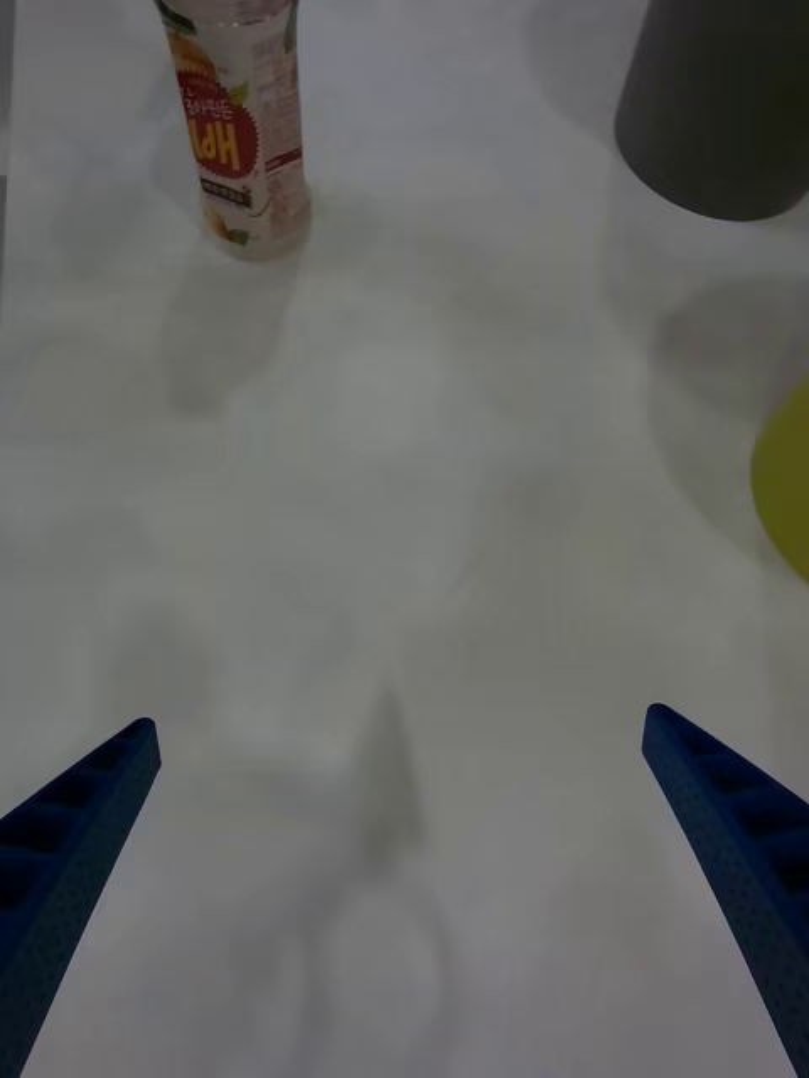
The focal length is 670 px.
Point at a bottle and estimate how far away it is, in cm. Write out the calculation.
Location: (238, 144)
Edge pixels: (188, 130), (301, 124)
Apparent size = √((301 - 188)² + (130 - 124)²) = 113 px
Physical size ≈ 5.9 cm
Depth = focal length · physical size / apparent size = 670 · 5.9 / 113 = 35.0 cm
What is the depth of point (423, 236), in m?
0.432
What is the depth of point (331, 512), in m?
0.347
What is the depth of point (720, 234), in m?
0.469
